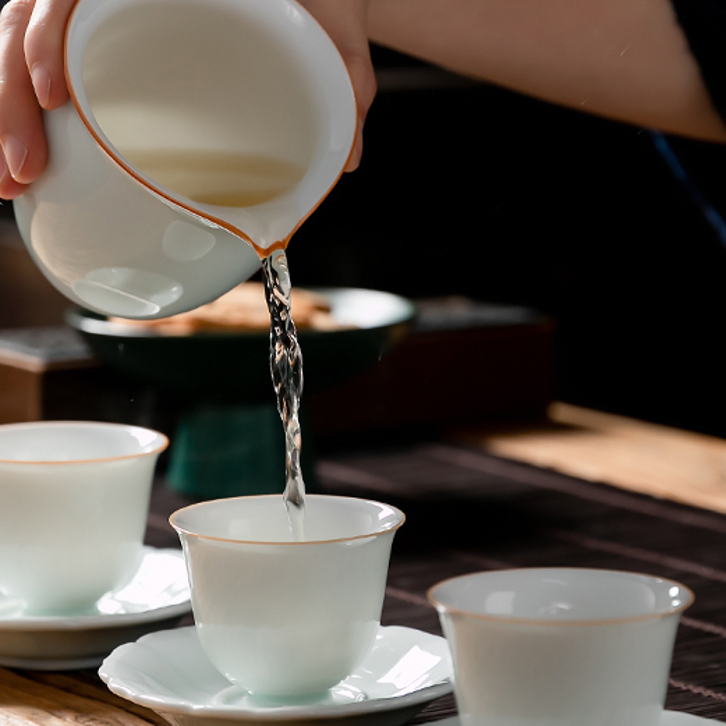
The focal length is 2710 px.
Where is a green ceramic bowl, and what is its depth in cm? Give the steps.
Location: (248, 351)
Endpoints: (102, 360), (411, 317)
Span in the image = √((411 − 102)² + (360 − 317)²) = 312 px
Actual span ≈ 13.0 cm
Depth = focal length × actual span / span in the image = 2710 × 13.0 / 312 = 112.9 cm
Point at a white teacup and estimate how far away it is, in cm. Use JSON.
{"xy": [560, 672], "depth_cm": 71.9}
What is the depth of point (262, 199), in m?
0.876
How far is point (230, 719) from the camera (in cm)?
79.7
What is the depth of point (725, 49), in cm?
124.5
